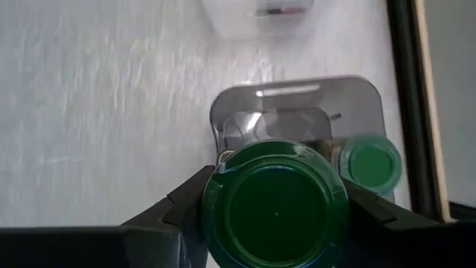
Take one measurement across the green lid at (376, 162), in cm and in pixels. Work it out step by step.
Physical size ≈ 4.3 cm
Edge pixels: (343, 147), (400, 174)
Size in pixels = √((400 − 343)² + (174 − 147)²) = 63 px
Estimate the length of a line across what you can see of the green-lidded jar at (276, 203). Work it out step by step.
Physical size ≈ 4.4 cm
Edge pixels: (201, 203), (347, 203)
Size in pixels = 347 − 201 = 146 px
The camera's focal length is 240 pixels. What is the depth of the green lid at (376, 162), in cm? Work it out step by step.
Depth = focal length × physical size / size in pixels = 240 × 4.3 / 63 = 16.4 cm
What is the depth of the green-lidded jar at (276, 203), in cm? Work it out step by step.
Depth = focal length × physical size / size in pixels = 240 × 4.4 / 146 = 7.2 cm
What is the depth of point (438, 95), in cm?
36.1
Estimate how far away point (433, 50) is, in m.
0.368
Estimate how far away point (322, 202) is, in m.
0.071
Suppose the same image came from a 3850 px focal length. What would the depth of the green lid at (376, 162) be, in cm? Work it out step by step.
Depth = focal length × physical size / size in pixels = 3850 × 4.3 / 63 = 262.8 cm
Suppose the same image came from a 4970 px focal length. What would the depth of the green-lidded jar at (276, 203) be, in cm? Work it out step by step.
Depth = focal length × physical size / size in pixels = 4970 × 4.4 / 146 = 149.8 cm
